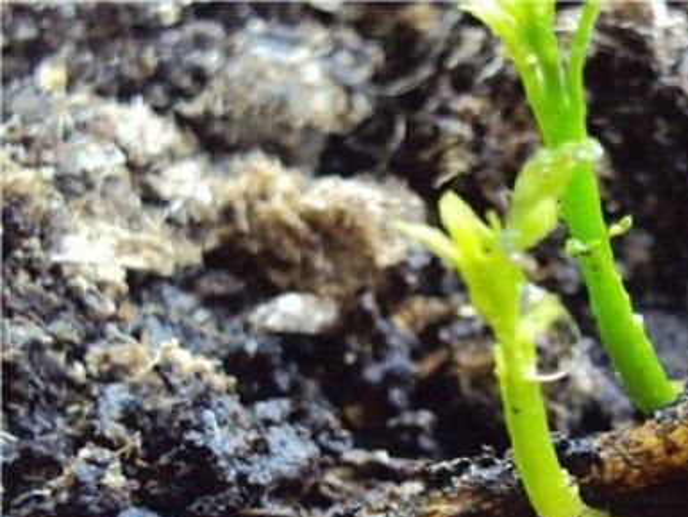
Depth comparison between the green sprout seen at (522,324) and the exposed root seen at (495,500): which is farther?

exposed root

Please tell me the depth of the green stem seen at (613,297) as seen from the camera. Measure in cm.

18.7

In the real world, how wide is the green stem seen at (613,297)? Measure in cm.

0.4

